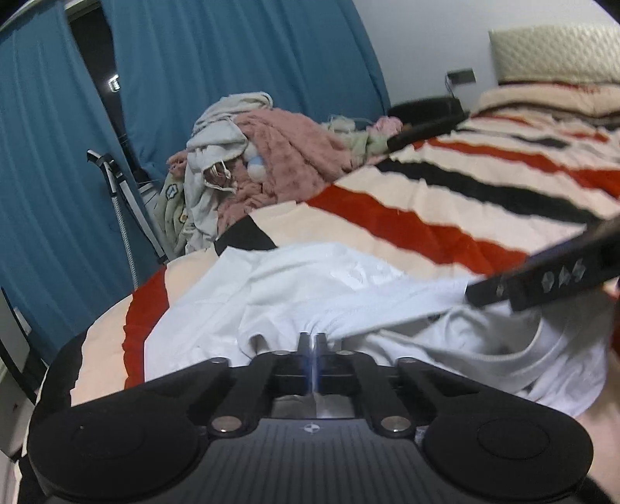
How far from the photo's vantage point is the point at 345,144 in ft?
3.991

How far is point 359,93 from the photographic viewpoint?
1.747m

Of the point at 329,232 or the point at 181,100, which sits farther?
the point at 181,100

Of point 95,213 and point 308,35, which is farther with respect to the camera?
point 308,35

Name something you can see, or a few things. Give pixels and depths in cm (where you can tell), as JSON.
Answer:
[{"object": "striped blanket", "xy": [426, 202], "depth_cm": 49.8}, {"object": "headboard", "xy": [554, 50]}, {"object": "white T-shirt", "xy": [310, 287]}]

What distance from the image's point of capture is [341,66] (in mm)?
1609

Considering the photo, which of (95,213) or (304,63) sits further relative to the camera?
(304,63)

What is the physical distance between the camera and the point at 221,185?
106.8 centimetres

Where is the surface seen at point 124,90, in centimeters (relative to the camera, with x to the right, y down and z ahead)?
(-95.4, -92.4, 102.4)

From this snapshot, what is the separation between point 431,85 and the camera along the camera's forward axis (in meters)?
1.496

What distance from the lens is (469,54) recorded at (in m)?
1.129

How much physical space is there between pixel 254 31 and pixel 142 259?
1.453m

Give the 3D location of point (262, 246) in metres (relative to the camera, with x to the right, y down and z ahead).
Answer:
(-0.086, -0.045, 0.491)

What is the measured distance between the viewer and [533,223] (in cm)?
36.0

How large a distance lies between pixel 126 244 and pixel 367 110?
1756 millimetres

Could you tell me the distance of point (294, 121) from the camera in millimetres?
1119

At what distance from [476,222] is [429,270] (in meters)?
0.162

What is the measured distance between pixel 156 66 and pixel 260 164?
2.942 ft
